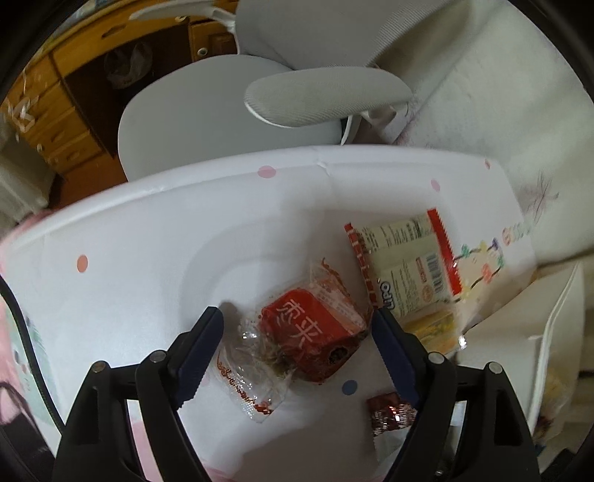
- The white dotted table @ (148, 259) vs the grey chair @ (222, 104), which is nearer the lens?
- The white dotted table, it seems.
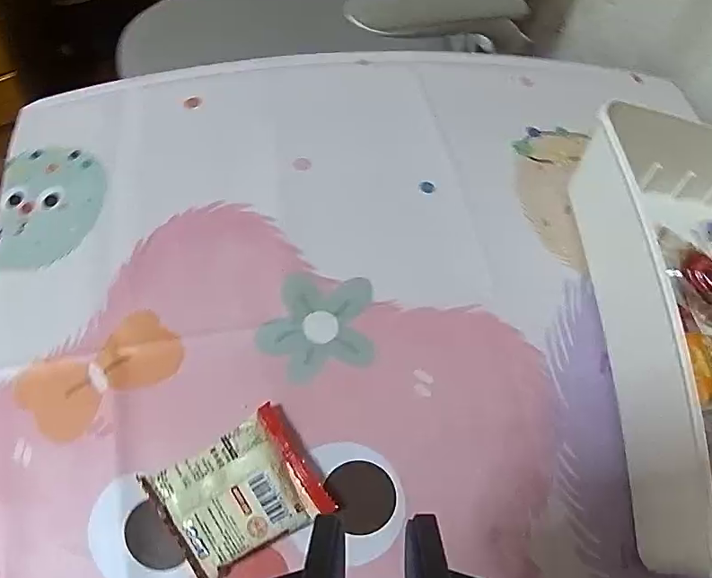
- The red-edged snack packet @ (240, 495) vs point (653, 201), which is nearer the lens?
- The red-edged snack packet @ (240, 495), it seems.
